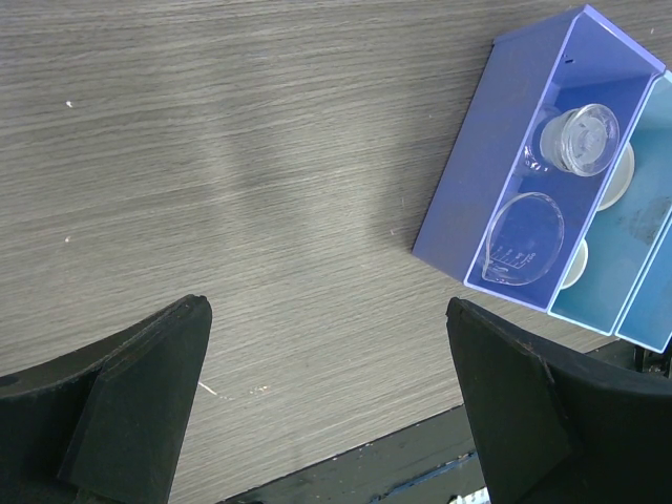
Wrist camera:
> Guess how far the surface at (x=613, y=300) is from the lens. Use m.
0.305 m, roughly.
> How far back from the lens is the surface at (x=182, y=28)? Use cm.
22.2 cm or so.
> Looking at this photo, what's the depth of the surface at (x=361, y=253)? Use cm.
Maybe 29.6 cm.
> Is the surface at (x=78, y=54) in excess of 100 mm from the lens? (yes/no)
yes
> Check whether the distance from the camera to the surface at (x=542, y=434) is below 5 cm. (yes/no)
no
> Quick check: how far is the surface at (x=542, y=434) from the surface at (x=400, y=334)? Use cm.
Roughly 24.5 cm.
